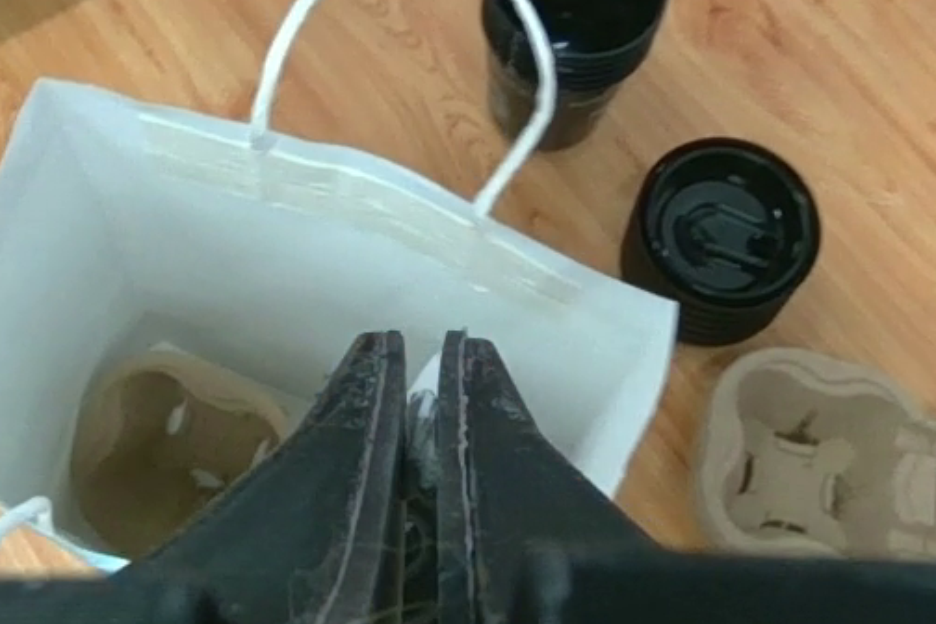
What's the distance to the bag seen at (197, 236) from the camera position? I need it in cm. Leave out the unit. 44.3
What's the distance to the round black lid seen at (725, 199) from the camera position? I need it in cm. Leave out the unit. 60.3
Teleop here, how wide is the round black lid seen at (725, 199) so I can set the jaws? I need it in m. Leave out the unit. 0.086
